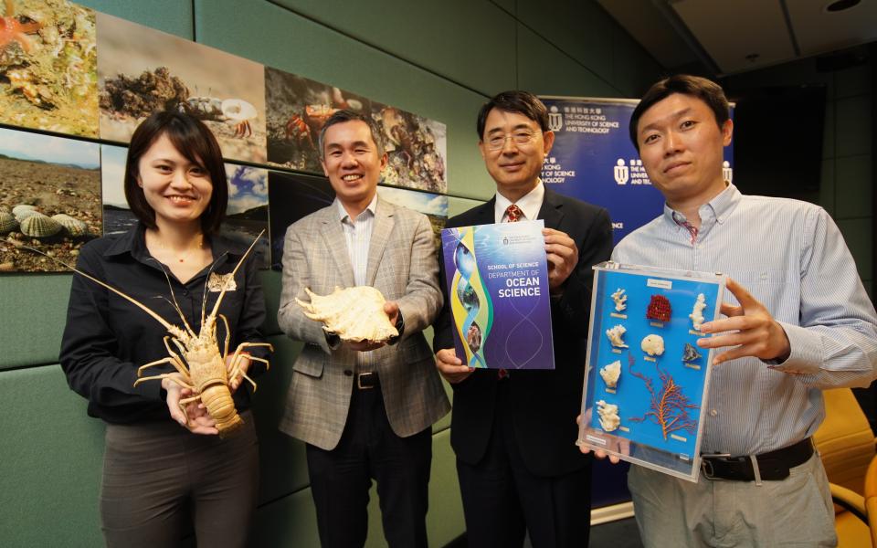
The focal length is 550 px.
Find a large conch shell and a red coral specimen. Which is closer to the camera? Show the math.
Large conch shell: at (351, 313), depth ≈ 116.2 cm
Red coral specimen: at (666, 404), depth ≈ 96.9 cm
Compare the depths: 96.9 < 116.2
Closer to the camera: red coral specimen
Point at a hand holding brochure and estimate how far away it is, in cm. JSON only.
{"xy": [500, 295], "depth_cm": 113.8}
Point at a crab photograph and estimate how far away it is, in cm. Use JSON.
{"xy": [179, 86], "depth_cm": 141.8}
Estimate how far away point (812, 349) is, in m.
0.926
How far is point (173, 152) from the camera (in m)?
1.149
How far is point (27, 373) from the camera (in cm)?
122.5
